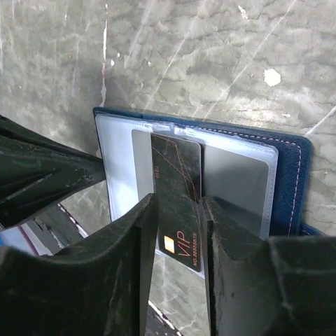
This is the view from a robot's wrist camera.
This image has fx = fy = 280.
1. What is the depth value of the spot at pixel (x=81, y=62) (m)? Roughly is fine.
0.21 m
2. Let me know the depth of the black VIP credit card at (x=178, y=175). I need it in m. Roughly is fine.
0.16 m
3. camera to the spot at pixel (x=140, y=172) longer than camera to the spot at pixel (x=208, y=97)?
yes
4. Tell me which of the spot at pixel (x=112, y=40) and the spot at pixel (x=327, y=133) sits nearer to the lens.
the spot at pixel (x=327, y=133)
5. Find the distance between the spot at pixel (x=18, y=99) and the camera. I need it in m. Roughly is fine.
0.32 m
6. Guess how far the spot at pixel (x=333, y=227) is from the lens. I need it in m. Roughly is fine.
0.11 m
